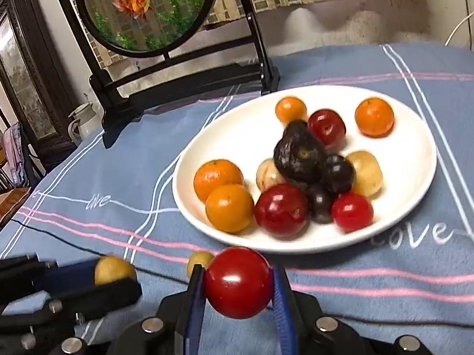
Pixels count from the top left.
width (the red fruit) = 0.028 metres
